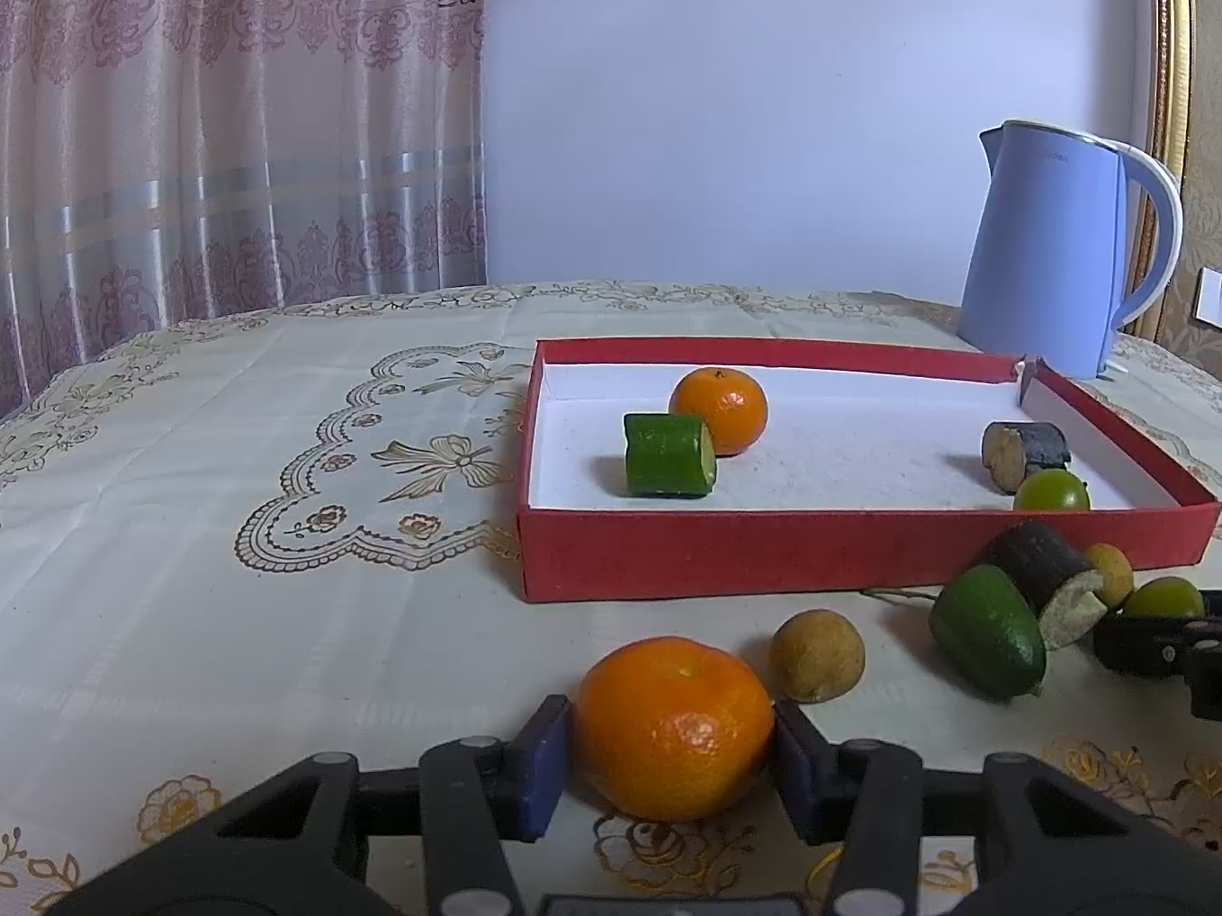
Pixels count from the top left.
Prompt: What's the grasp width for the orange mandarin near <676, 727>? [mm] A rough figure will do.
Response: The breadth of the orange mandarin near <676, 727> is about 40 mm.

Prompt: Camera-to-worktop near <244, 631> range? [mm] A rough figure will do.
Response: The distance from the camera to the worktop near <244, 631> is 188 mm.

